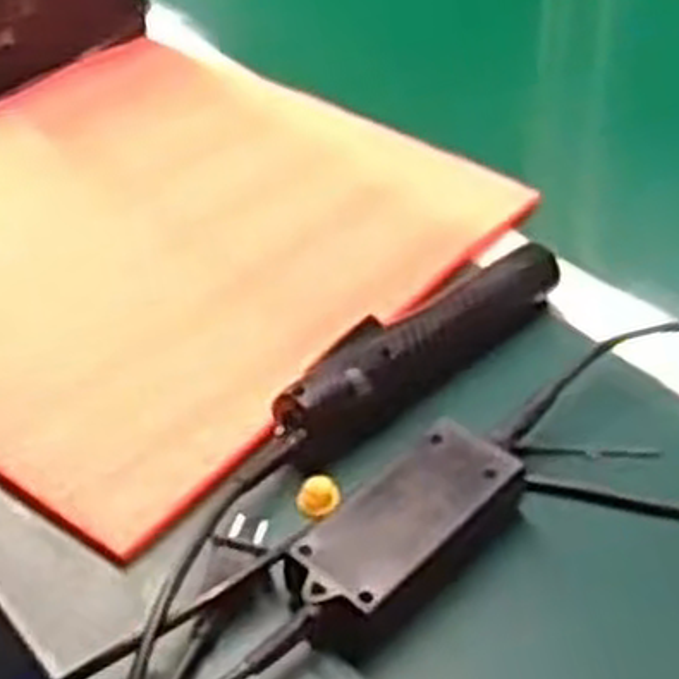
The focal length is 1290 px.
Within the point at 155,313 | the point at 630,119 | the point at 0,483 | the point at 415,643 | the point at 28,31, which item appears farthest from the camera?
the point at 630,119

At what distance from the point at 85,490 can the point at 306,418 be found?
11.6cm

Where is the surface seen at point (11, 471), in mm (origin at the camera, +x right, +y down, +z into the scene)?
(-166, 67, 650)

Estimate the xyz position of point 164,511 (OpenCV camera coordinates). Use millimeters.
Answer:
(-85, 84, 626)

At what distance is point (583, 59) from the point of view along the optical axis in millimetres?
1330

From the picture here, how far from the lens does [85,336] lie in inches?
29.84

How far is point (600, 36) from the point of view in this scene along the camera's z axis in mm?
1301

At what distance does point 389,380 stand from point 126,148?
0.998 feet

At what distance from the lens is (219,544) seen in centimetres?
60.1

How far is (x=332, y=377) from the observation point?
65.9 cm

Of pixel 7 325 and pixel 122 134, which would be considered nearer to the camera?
pixel 7 325

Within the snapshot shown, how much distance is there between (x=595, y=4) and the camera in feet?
4.225

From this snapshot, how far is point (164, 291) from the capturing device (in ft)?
2.584

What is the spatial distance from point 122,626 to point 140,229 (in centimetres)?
31.3

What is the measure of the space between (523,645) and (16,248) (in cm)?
41.7

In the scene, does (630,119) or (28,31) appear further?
(630,119)

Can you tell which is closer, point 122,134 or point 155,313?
point 155,313

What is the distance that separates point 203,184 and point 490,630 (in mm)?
383

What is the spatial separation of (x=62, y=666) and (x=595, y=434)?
287 millimetres

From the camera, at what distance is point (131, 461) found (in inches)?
25.60

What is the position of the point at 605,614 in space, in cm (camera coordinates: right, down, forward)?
(12.3, 12.7, 59.8)

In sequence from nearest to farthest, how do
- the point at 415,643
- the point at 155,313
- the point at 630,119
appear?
the point at 415,643 → the point at 155,313 → the point at 630,119

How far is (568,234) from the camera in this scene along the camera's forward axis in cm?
145.5
